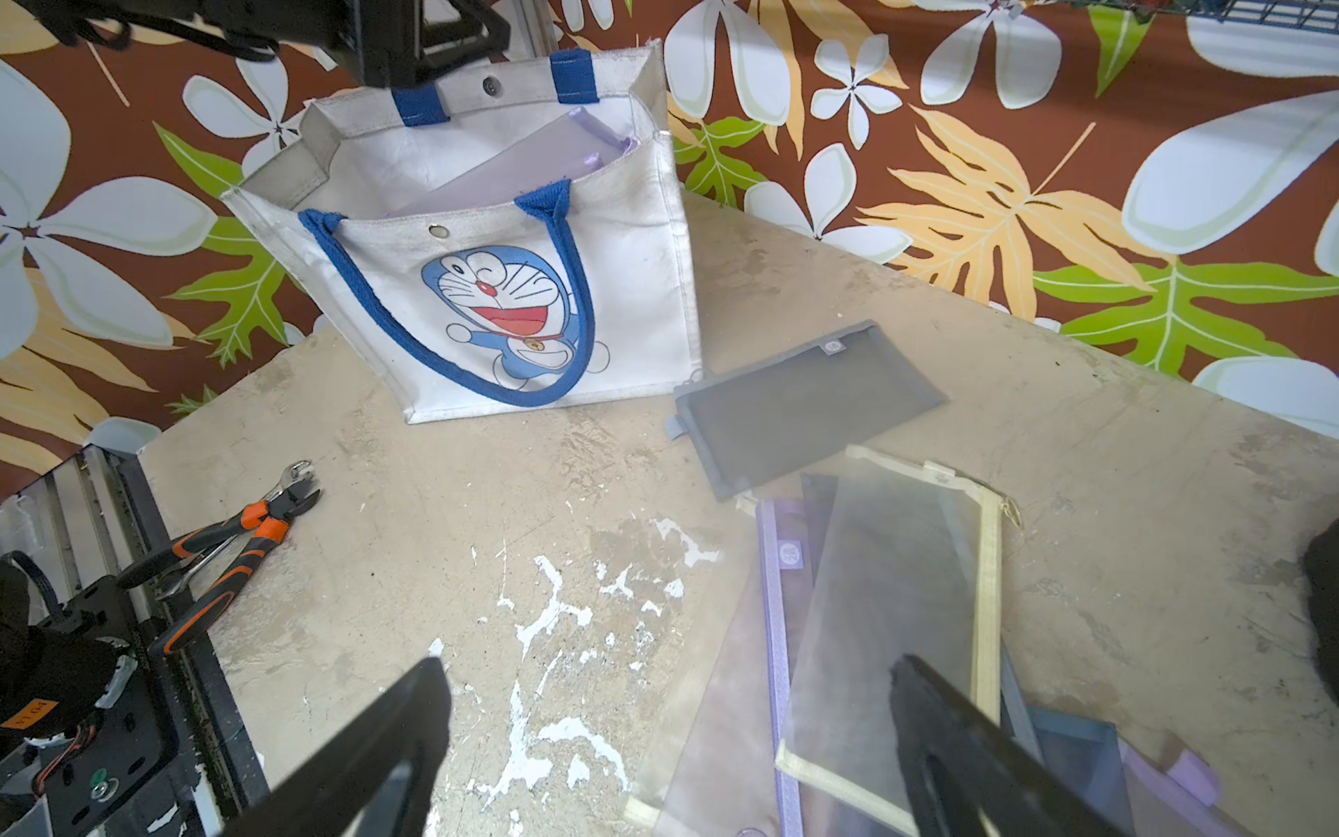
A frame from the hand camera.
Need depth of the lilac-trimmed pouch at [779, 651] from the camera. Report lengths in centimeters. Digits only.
31.8
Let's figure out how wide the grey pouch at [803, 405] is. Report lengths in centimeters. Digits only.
11.4
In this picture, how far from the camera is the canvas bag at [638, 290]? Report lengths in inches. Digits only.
15.3
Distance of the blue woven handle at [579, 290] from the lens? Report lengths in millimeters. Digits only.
335
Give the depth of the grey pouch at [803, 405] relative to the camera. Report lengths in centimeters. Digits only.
44.8
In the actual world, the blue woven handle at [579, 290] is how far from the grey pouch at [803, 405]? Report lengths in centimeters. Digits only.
23.5
